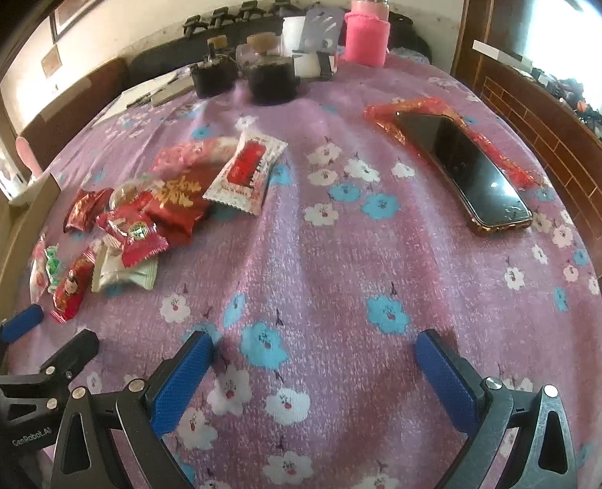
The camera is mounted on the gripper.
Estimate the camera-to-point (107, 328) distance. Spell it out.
Eleven centimetres.
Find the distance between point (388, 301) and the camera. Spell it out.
Twelve centimetres.
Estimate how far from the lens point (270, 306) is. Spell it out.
Eleven centimetres.
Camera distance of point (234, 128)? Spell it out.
Twenty-two centimetres.
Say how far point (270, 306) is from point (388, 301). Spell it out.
Six centimetres.
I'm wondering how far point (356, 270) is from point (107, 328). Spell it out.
Sixteen centimetres.
